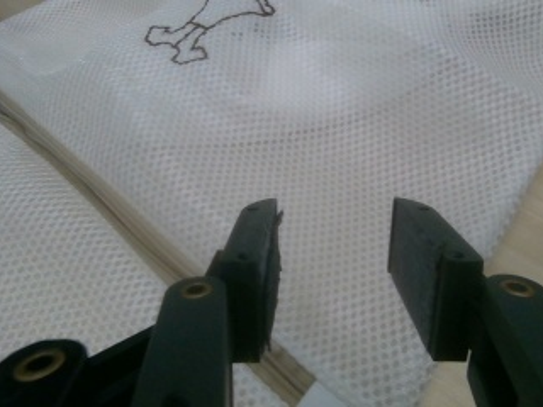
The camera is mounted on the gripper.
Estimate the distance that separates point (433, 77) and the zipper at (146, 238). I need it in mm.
Measured point to point, point (433, 77) and the zipper at (146, 238) are 189 mm apart.
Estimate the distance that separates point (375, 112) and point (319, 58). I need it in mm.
Measured point to point, point (375, 112) and point (319, 58) are 55 mm apart.
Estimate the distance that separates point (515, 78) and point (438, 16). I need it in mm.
Measured point to point, point (515, 78) and point (438, 16) are 68 mm apart.
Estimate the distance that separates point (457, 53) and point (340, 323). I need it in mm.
Measured point to point, point (457, 53) and point (340, 323) are 181 mm apart.
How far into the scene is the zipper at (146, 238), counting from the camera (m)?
The distance between the lens and the zipper at (146, 238) is 0.195 m.
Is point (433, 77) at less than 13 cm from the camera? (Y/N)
N
